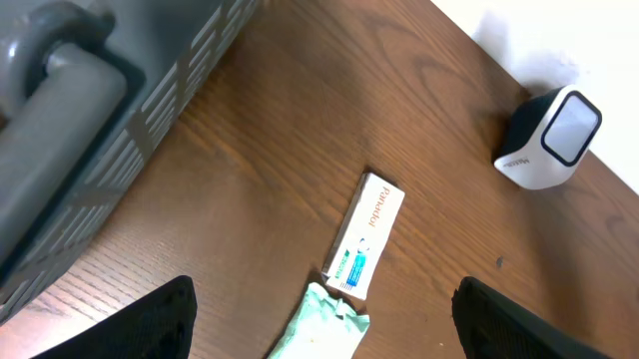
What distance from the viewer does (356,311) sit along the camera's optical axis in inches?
14.30

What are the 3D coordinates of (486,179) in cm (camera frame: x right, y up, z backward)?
(23.3, 0.2, -45.7)

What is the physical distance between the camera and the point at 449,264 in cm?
41.7

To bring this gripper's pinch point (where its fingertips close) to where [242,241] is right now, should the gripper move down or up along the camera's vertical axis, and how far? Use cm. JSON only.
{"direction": "down", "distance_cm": 2.8}

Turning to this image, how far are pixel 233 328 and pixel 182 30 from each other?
26.6 centimetres

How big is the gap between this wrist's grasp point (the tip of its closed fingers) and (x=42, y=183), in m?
0.113

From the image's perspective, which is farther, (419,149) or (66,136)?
(419,149)

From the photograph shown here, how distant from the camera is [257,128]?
1.129 ft

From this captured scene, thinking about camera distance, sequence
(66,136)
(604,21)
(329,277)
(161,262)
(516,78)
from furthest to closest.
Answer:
(516,78), (604,21), (329,277), (161,262), (66,136)

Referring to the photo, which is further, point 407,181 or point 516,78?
point 516,78

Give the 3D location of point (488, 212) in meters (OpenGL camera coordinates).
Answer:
(0.233, -0.046, -0.452)

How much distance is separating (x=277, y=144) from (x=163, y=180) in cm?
11.8

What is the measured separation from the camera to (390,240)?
1.276 feet

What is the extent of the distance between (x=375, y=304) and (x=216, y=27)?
0.320 m

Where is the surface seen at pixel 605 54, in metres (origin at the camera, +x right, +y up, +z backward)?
(0.367, 0.163, -0.416)

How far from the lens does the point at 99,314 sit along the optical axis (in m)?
0.276

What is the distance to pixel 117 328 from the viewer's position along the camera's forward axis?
0.065 m

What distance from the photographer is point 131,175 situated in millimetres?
256

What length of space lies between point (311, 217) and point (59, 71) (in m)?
0.263

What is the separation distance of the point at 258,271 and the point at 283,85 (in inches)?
7.97

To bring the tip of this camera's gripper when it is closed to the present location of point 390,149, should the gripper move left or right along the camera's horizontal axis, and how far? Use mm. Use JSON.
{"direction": "right", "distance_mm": 86}

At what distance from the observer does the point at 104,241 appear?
28.3cm

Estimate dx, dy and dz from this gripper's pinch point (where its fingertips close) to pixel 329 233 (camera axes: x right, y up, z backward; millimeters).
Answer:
(10, -26, -266)

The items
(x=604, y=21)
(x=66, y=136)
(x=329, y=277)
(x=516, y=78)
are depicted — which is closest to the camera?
(x=66, y=136)

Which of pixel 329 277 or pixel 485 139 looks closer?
pixel 329 277

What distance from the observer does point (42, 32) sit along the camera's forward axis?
11.5cm

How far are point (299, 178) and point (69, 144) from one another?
0.793 feet
